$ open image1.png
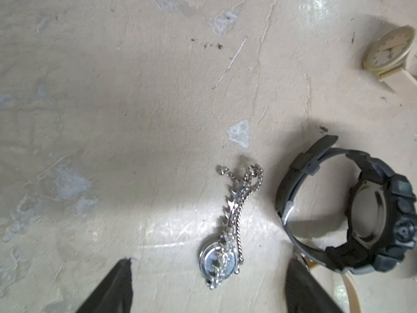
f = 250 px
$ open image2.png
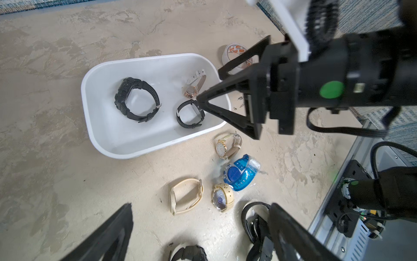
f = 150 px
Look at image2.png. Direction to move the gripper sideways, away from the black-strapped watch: right.
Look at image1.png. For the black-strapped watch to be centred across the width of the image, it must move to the left.
